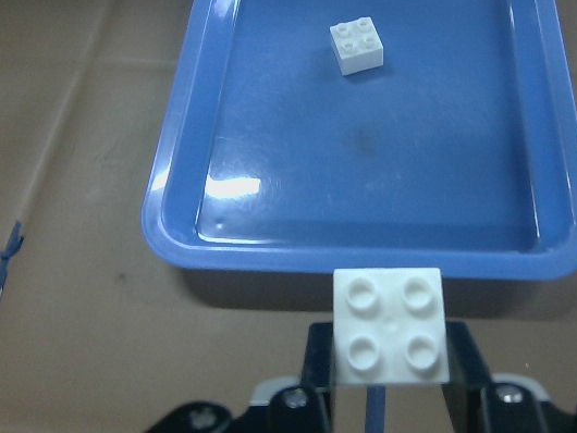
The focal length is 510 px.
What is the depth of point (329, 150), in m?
0.35
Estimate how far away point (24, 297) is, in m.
0.31
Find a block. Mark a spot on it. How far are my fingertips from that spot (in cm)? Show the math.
Where the fingertips would meet: at (387, 354), depth ≈ 16.0 cm
Block: at (388, 308), depth ≈ 14.6 cm
Ahead = object depth − fingertip depth = 14.6 − 16.0 = -1.4 cm
Right of the fingertips ≈ -0.1 cm
Down from the fingertips ≈ -1.8 cm
Distance = √(ahead² + right² + down²) = √((-1.4)² + (-0.1)² + (-1.8)²) = 2.3 cm
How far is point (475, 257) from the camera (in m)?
0.28
